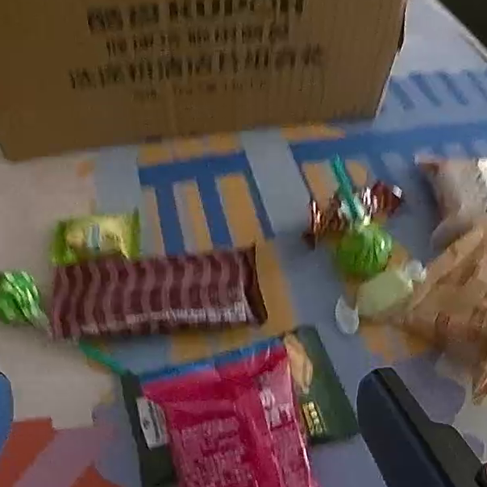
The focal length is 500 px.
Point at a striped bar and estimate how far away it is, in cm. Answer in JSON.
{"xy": [159, 297], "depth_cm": 21.3}
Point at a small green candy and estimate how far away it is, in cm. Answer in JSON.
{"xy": [15, 299], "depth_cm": 20.8}
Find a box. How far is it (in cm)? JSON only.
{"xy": [167, 7], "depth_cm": 20.8}
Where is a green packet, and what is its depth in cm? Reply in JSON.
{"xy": [324, 390], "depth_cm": 19.0}
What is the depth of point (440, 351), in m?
0.197
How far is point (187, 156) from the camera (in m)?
0.276
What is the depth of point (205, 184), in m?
0.264
